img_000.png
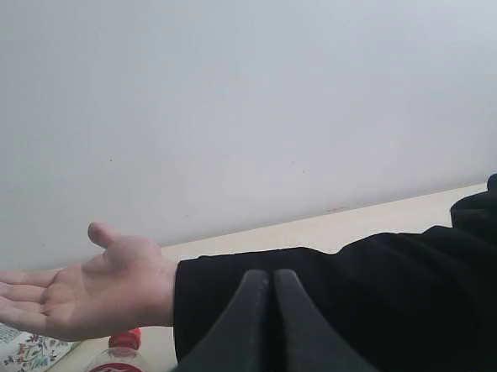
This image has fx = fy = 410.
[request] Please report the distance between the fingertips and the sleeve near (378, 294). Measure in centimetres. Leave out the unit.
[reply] 17.5
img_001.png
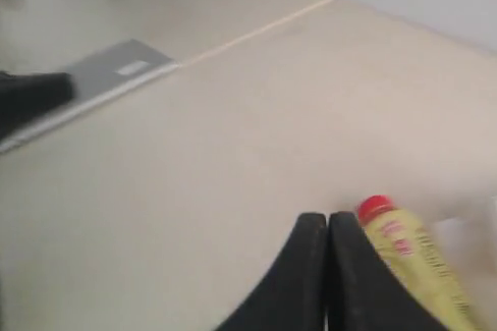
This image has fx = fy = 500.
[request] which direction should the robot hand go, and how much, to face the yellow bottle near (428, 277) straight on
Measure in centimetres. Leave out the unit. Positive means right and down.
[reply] 8.7, 19.9
